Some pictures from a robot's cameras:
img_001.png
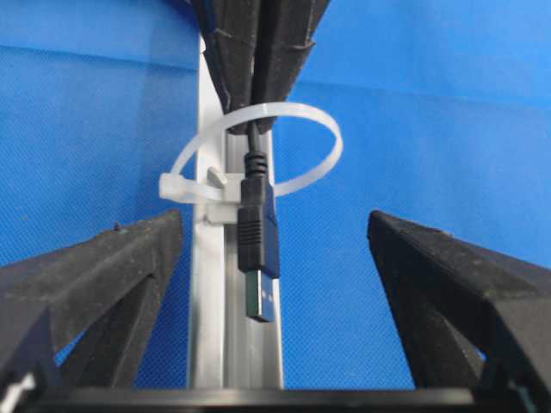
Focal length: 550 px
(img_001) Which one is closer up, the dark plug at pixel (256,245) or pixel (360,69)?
The dark plug at pixel (256,245)
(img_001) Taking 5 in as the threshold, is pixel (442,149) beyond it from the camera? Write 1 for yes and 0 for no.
1
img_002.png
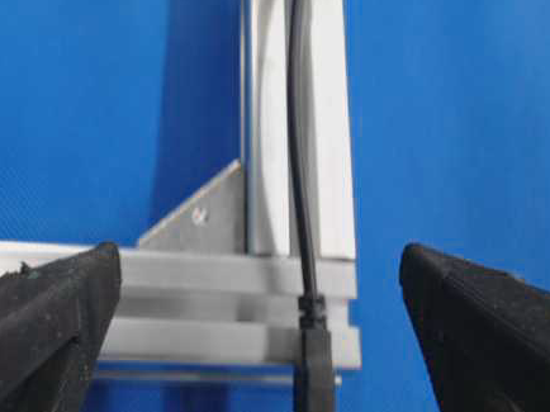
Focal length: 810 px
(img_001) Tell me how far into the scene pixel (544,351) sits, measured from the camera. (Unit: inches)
2.9 in
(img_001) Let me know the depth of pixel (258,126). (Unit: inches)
6.9 in
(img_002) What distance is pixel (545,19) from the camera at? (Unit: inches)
12.5 in
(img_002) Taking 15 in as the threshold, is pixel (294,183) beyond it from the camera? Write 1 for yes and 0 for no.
0
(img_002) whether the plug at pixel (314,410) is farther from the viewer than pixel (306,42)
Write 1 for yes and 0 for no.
0
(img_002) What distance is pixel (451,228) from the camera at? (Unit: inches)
10.5 in
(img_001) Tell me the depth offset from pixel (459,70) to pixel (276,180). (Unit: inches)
-2.3 in
